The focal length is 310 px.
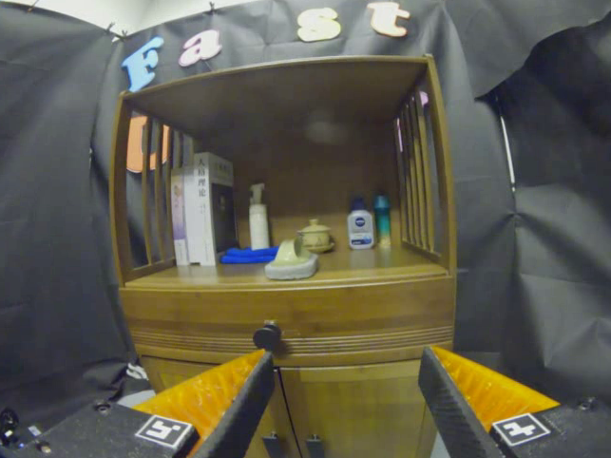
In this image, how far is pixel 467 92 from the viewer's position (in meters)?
0.99

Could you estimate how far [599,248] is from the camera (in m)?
0.57

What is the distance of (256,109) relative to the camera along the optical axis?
647mm

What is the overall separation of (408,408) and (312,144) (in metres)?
0.73

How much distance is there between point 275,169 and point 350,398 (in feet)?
2.11

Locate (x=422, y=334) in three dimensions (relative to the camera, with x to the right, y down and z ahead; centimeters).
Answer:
(17.1, 18.2, 41.7)

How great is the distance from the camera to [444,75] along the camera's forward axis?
1003mm

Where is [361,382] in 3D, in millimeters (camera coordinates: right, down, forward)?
(83, 281, 435)

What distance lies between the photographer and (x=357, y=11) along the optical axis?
3.353 feet

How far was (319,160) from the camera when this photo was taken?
0.80 m

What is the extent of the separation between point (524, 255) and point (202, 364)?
1000mm

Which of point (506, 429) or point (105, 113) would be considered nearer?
point (506, 429)

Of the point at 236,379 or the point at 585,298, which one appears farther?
the point at 585,298

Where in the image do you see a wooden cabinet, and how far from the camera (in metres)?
(292, 305), 0.437 metres

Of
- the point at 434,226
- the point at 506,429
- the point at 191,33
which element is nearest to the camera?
the point at 506,429

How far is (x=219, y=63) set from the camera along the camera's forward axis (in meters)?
1.12

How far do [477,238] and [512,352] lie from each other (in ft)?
1.62

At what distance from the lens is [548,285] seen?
0.73 m
